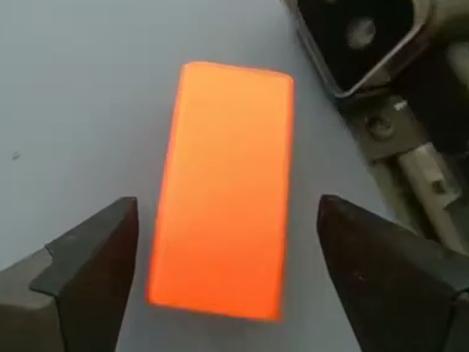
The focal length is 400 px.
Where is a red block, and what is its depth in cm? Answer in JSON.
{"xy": [222, 190], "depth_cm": 9.5}
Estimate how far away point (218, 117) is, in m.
0.10
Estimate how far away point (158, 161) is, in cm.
12.6
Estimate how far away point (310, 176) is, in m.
0.13
